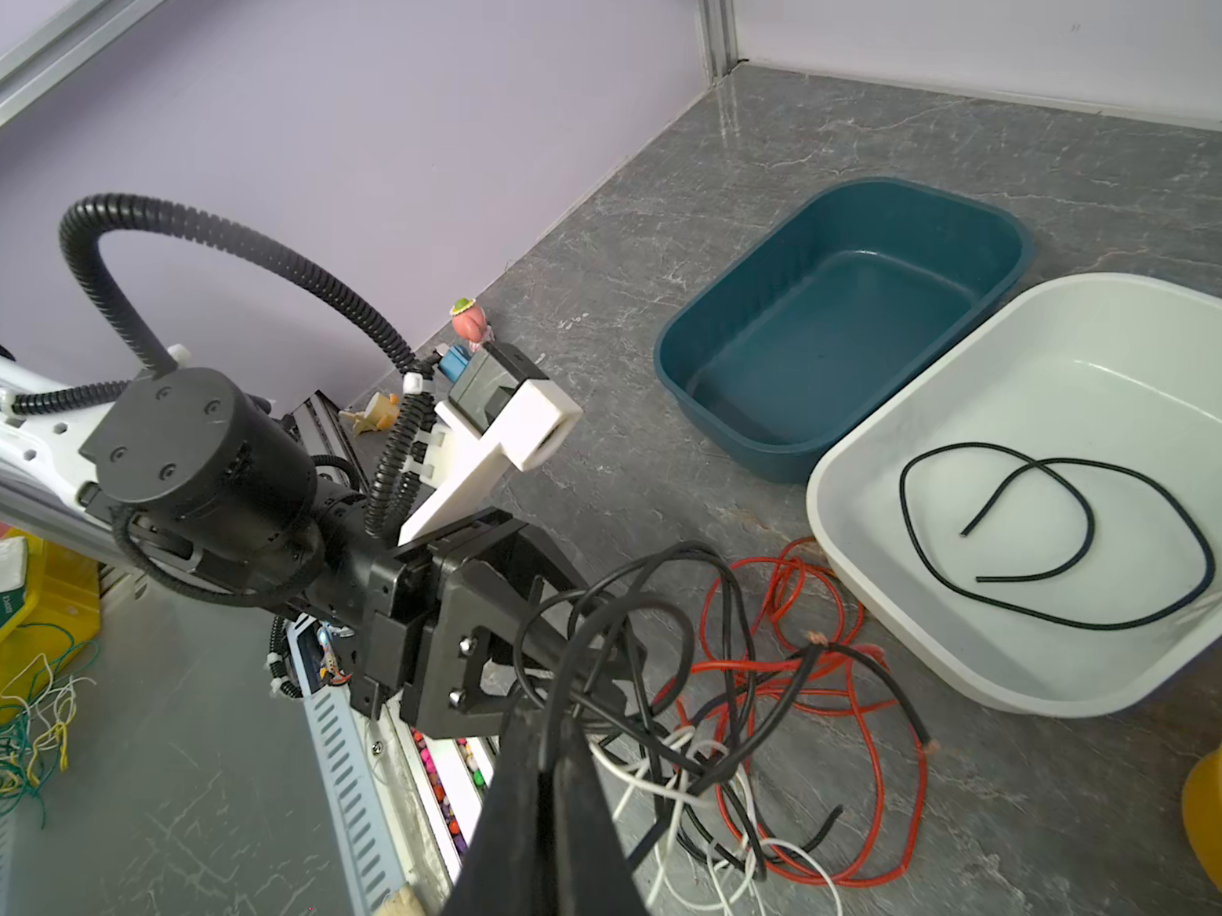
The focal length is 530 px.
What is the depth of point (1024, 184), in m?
0.45
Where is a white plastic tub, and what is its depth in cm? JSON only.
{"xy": [1120, 370], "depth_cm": 33.6}
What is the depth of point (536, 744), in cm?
7.8
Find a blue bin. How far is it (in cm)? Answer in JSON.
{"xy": [890, 265], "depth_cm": 45.4}
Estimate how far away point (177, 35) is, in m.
0.47
